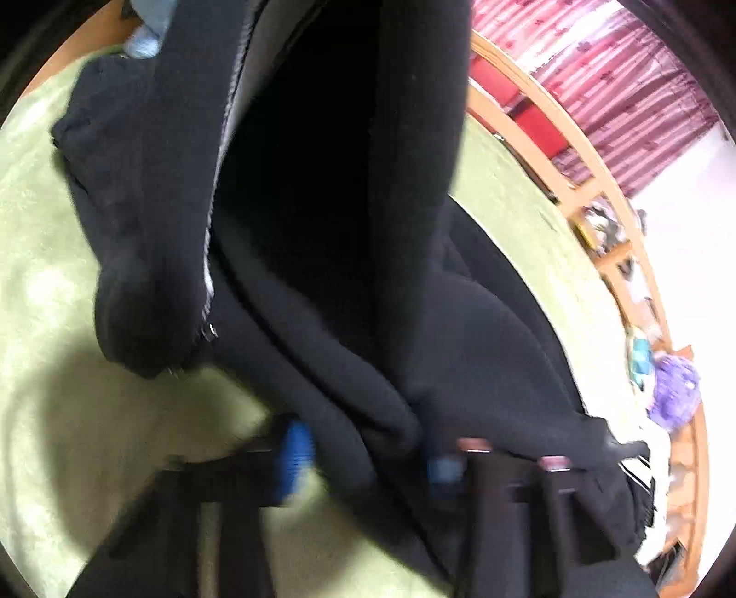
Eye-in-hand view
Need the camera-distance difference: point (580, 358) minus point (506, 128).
-243 mm.
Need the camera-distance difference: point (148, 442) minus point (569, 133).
-432 mm.
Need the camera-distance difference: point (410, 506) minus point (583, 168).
-1358 mm.
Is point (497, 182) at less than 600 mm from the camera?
yes
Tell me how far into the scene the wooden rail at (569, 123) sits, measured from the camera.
I'd say 483 mm.
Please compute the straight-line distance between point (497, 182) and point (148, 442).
Around 589 mm, point to point.
